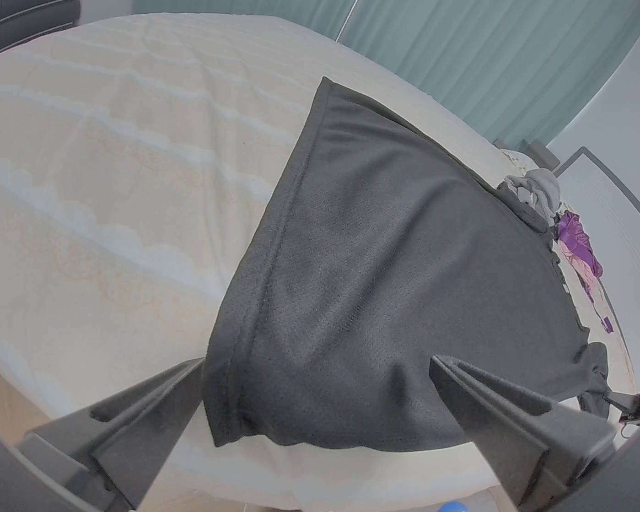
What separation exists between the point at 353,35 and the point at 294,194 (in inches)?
63.40

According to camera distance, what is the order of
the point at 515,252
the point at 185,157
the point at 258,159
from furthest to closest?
the point at 515,252, the point at 258,159, the point at 185,157

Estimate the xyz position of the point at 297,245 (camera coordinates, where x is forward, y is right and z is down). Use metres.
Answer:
(0.134, -0.013, -0.006)

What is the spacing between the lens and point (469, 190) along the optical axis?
0.283m

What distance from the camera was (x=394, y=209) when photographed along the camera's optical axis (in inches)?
7.38

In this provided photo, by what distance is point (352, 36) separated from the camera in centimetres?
109.9

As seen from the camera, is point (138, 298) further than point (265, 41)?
No

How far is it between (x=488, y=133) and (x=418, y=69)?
2.321 ft

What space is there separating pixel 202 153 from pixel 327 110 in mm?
180

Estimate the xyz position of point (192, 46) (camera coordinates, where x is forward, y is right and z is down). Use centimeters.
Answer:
(24.6, -18.8, -30.3)

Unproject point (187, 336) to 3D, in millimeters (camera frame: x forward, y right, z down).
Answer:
(90, -56, 34)

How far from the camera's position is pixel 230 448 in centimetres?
7.6

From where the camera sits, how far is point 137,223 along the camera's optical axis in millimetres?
102

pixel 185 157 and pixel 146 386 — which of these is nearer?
pixel 146 386

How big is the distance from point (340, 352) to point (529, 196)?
730mm

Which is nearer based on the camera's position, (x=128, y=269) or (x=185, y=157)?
(x=128, y=269)

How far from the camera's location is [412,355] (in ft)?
0.408

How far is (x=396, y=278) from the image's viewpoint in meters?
0.151

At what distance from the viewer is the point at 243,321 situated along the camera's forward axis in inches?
3.83

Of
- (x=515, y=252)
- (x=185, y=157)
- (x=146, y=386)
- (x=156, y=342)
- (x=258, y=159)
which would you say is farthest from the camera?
(x=515, y=252)

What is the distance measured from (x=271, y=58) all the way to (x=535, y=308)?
1.733 feet

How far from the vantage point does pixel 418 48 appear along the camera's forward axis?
107.0 centimetres

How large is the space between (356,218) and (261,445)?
0.474ft
